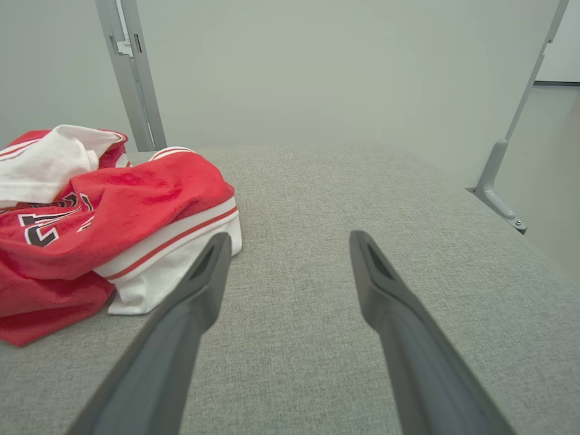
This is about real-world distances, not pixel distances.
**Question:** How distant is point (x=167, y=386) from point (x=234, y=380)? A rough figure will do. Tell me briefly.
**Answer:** Roughly 132 mm.

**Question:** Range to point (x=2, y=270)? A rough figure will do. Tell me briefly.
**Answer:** Estimated at 159 mm.

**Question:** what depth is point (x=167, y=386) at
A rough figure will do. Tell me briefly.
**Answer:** Maybe 59 mm.

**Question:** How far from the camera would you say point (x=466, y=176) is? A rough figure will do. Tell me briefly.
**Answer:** Roughly 964 mm from the viewpoint.

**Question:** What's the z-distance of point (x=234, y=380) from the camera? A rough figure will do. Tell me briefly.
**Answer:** It's about 175 mm away.

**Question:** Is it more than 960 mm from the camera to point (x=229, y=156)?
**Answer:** no

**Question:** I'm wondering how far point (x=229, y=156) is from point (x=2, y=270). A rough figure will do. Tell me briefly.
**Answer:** I get 309 mm.

